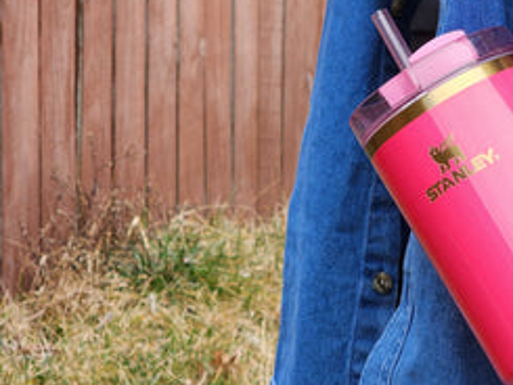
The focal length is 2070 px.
Query: How much length does the tumbler lid have? Tell me briefly.
Result: Looks like 9.3 cm.
Query: From the camera, how far is the tumbler lid? Tell me briefly.
Result: Somewhere near 107.0 cm.
